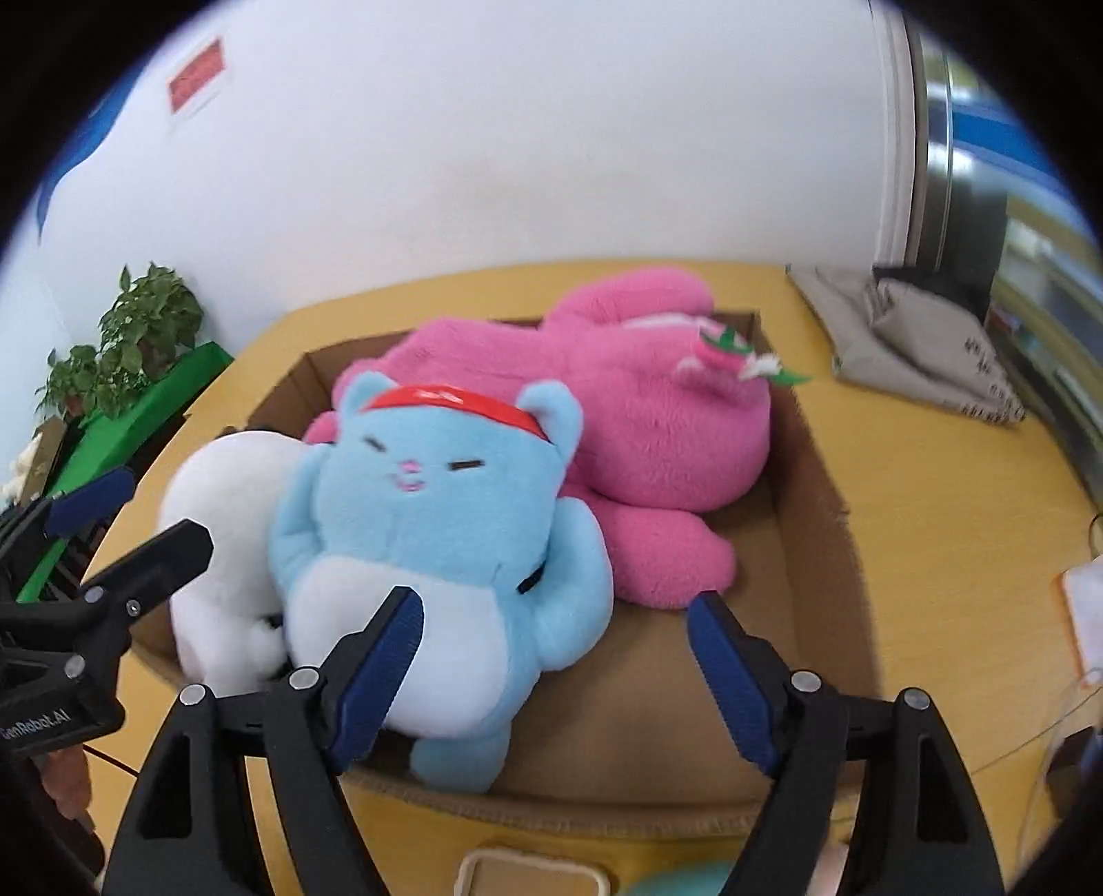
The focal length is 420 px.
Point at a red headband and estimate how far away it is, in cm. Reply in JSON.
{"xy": [407, 396], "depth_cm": 17.8}
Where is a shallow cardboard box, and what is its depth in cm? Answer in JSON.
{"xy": [622, 745], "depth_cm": 18.1}
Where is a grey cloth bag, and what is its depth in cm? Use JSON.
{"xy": [902, 340], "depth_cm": 33.8}
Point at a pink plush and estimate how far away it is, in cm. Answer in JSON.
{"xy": [675, 437], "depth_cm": 21.3}
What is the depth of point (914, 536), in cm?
23.3
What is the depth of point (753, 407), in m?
0.21
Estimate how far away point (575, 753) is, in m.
0.18
